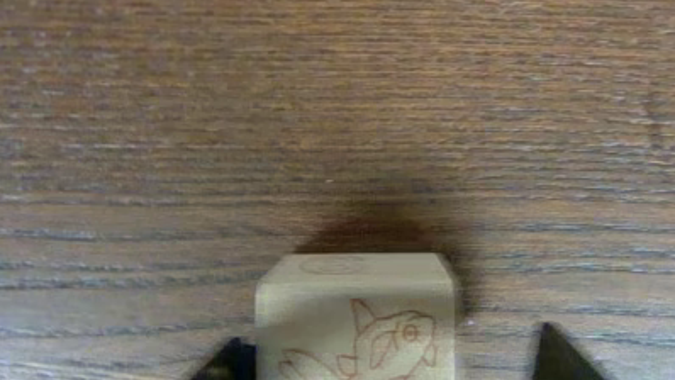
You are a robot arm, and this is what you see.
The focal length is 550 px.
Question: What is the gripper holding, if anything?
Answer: Nothing; its fingers look open around the block

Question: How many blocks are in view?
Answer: One

Question: If I'm looking through this camera, how far away is the pale-wood cube seen at 355,365 (mm)?
Answer: 83 mm

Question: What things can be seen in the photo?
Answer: A pale block with a line drawing, a wood-grain surface, and two dark gripper tips

